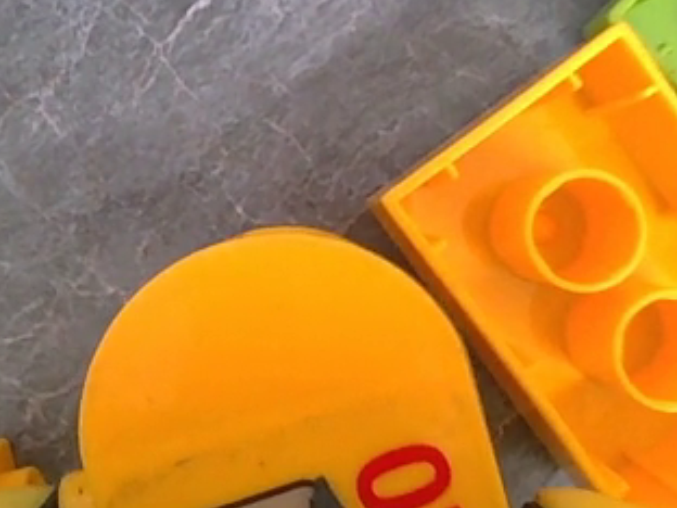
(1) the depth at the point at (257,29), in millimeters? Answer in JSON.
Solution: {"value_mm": 110}
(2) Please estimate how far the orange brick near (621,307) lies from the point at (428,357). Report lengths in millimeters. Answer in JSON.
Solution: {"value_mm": 32}
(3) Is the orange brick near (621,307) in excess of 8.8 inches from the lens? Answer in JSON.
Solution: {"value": false}
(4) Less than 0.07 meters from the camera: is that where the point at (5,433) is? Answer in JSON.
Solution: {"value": false}
